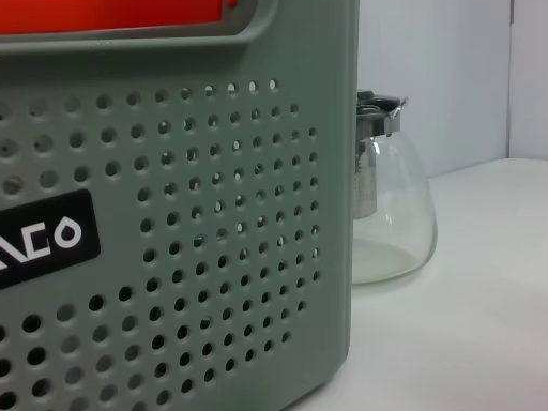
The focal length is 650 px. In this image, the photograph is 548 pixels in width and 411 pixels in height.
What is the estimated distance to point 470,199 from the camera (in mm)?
642

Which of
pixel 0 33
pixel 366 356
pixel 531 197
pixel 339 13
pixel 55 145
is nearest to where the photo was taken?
pixel 55 145

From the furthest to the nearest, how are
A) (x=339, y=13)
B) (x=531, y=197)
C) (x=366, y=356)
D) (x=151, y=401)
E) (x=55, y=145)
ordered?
1. (x=531, y=197)
2. (x=366, y=356)
3. (x=339, y=13)
4. (x=151, y=401)
5. (x=55, y=145)

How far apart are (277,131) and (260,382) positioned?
0.328 feet

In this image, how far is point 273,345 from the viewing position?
0.264 m

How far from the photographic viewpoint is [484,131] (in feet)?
2.615

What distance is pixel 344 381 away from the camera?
313mm

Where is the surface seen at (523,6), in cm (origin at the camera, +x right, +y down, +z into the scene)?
(29.4, -23.5, 78.6)

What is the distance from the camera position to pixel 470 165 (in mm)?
791

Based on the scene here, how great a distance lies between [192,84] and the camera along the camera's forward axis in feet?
0.709

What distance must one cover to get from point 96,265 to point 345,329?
13.9cm

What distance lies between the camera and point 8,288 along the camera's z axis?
18.3 cm

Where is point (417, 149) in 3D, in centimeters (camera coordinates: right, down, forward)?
(15.7, -6.2, 72.1)

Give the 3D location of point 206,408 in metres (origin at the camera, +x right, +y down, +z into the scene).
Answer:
(-0.025, 0.075, 0.242)

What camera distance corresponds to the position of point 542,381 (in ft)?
1.007

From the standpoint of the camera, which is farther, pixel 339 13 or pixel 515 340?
pixel 515 340

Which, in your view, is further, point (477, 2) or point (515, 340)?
point (477, 2)

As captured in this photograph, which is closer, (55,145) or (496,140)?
(55,145)

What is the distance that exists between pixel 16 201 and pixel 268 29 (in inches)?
4.02

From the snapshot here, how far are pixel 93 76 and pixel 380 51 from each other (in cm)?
50.8

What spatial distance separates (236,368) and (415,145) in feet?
1.689

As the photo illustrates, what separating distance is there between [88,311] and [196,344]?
4.7 centimetres

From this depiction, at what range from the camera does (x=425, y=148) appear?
0.729 metres
